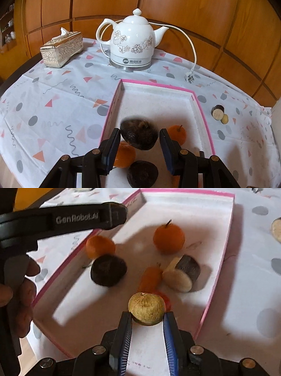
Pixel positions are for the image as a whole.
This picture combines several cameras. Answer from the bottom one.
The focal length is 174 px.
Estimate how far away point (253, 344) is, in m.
0.128
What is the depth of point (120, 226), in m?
0.296
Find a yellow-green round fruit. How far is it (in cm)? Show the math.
Location: (147, 309)
Opposite edges: (127, 308), (167, 310)
Apparent size = √((167 − 127)² + (310 − 308)²) = 40 px
Physical size ≈ 2.8 cm
Distance from the camera = focal length × physical size / apparent size = 174 × 2.8 / 40 = 12.2 cm
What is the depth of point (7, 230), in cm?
6.9
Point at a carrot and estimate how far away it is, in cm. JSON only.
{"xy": [151, 279], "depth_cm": 18.2}
